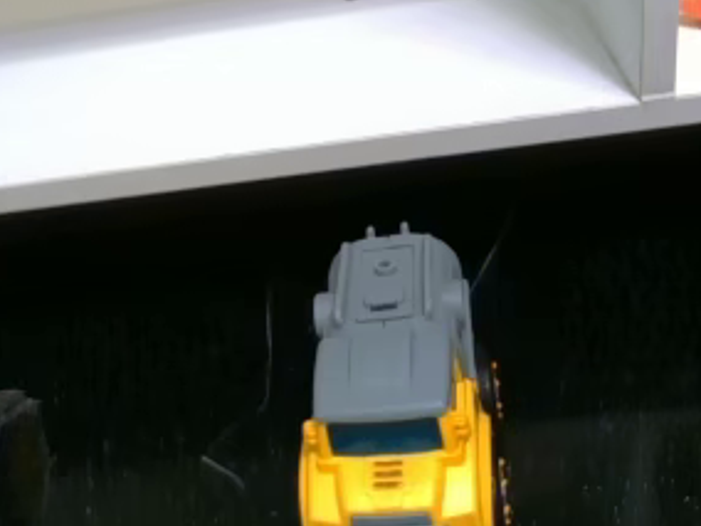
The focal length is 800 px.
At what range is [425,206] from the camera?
42.2 cm

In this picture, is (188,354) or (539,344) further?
(188,354)

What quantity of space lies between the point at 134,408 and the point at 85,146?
110mm

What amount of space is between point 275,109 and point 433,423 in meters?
0.159

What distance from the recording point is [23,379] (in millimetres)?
366

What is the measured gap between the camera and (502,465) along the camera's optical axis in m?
0.282

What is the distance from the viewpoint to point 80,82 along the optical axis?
1.274 feet

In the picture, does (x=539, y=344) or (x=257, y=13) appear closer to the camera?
(x=539, y=344)

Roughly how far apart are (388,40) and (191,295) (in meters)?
0.155

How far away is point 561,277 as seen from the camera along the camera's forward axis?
1.172 ft

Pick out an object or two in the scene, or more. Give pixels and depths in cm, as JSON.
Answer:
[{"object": "truck", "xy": [398, 421], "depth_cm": 22.5}]

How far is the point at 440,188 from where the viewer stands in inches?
16.93

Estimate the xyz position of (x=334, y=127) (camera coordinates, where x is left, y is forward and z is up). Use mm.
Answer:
(6, 308, 53)

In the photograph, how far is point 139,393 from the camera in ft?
1.132

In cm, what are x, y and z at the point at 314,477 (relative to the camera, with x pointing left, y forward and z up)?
(1.0, 23.6, -6.2)

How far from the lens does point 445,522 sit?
22.4cm

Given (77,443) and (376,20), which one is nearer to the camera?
(77,443)

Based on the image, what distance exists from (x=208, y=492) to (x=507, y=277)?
15.9 centimetres
